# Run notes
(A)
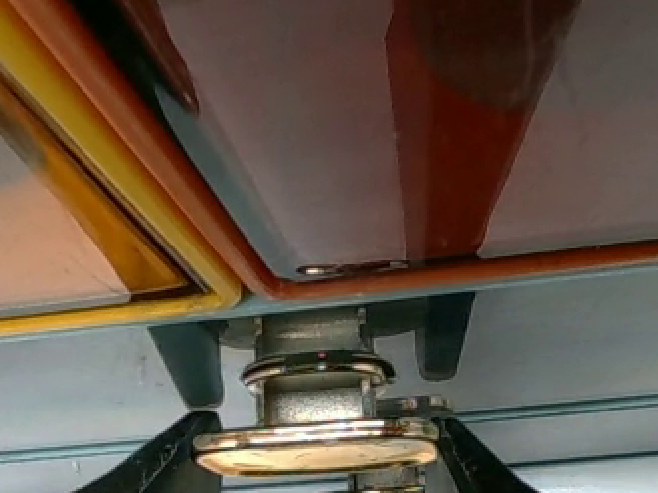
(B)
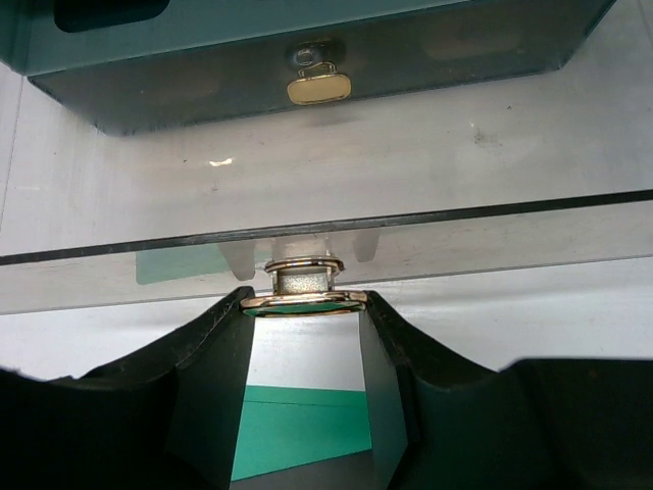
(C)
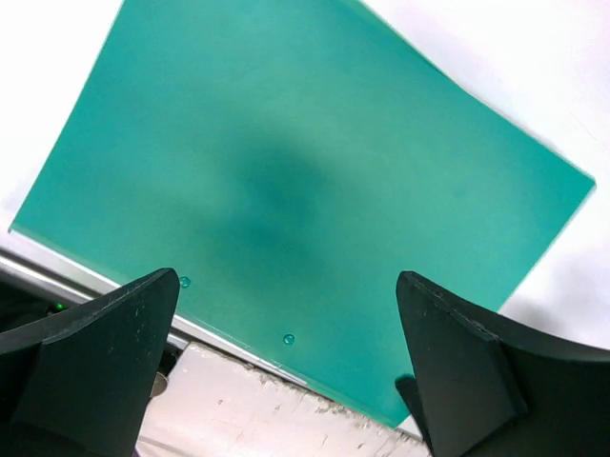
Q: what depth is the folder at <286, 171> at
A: 256 millimeters
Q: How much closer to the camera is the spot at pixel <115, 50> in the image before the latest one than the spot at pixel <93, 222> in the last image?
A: 35 millimeters
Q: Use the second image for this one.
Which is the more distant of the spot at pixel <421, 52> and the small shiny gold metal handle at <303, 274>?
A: the spot at pixel <421, 52>
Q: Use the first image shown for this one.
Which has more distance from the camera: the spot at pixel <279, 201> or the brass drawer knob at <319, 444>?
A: the brass drawer knob at <319, 444>
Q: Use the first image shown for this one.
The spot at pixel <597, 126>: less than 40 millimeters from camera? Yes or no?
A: no
